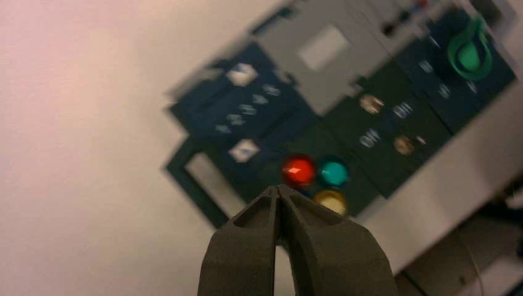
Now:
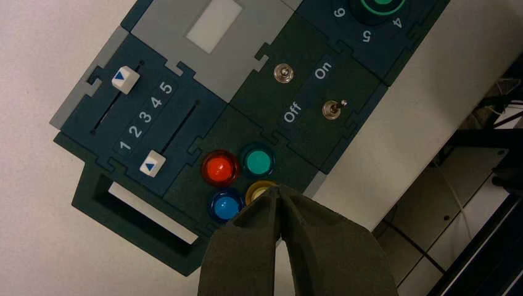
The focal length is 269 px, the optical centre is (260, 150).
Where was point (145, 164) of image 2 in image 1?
[238, 149]
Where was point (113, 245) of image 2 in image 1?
[162, 219]
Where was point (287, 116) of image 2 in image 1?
[365, 140]
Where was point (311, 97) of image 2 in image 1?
[387, 130]
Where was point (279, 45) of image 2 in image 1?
[372, 81]
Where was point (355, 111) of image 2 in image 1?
[422, 149]
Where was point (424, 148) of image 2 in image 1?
[460, 203]
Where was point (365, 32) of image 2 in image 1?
[444, 88]
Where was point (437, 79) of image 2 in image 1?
[484, 144]
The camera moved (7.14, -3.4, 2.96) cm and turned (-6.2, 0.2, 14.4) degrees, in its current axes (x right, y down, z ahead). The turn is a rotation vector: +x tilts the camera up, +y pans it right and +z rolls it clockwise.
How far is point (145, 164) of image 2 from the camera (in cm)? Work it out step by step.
Match in image 1: (238, 149)
Lens distortion: small
With the camera's turn undone = (238, 149) rotated by (6.2, -0.2, -14.4) degrees = (234, 126)
Parallax in x = 234 − 145 = 89 px
Pixels from centre = 234 − 260 = -26 px
Depth = (focal length × move right − pixels from centre × move ahead) / parallax = (269 × 7.14 − (-26) × 2.96) / 89 = (1920.66 − (-76.96)) / 89 = 1997.62 / 89 = 22.4 cm
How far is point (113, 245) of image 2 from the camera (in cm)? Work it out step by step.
Match in image 1: (162, 219)
Lens distortion: small
With the camera's turn undone = (162, 219) rotated by (6.2, -0.2, -14.4) degrees = (180, 211)
Parallax in x = 180 − 113 = 67 px
Pixels from centre = 180 − 260 = -80 px
Depth = (focal length × move right − pixels from centre × move ahead) / parallax = (269 × 7.14 − (-80) × 2.96) / 67 = (1920.66 − (-236.8)) / 67 = 2157.46 / 67 = 32.2 cm
